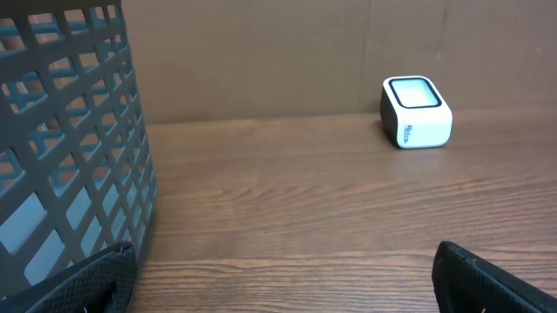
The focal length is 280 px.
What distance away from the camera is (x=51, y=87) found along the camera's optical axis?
0.494 ft

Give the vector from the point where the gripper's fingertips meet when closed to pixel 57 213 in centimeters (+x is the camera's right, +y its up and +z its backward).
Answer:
(-11.5, 0.5, -5.0)

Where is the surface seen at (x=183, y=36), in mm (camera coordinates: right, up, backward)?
(-189, 238, -551)

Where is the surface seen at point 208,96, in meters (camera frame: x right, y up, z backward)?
(-0.154, 0.131, -0.613)

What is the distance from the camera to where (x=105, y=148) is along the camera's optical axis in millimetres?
209

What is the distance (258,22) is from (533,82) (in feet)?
1.880

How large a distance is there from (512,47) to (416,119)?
0.975 feet

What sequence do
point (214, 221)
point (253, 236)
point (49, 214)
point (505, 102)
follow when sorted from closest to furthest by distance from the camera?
point (49, 214)
point (253, 236)
point (214, 221)
point (505, 102)

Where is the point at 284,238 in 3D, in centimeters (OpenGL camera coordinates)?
(0.5, -9.2, -32.0)

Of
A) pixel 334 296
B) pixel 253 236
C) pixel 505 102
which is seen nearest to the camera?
pixel 334 296

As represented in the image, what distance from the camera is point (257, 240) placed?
1.051 ft

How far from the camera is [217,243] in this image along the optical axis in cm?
32.0

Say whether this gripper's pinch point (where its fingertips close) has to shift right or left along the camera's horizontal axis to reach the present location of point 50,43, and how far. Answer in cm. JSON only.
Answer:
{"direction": "left", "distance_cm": 12.3}

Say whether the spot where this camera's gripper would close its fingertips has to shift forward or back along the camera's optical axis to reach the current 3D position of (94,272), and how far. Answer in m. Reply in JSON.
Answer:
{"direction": "back", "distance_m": 0.024}

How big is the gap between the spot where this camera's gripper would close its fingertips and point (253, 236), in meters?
0.239

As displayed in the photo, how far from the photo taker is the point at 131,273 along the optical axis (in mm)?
86

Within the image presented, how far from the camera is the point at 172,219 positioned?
0.359 metres

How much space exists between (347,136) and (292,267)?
12.05 inches

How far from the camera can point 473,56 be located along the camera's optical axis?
555 mm

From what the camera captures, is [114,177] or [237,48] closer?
[114,177]

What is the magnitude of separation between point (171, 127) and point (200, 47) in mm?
178

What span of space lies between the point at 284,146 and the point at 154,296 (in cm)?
30.9

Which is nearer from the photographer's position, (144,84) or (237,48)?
(237,48)

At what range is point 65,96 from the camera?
6.39 inches

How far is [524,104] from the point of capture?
0.598 m

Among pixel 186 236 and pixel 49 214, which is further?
pixel 186 236

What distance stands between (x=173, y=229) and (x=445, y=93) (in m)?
0.585
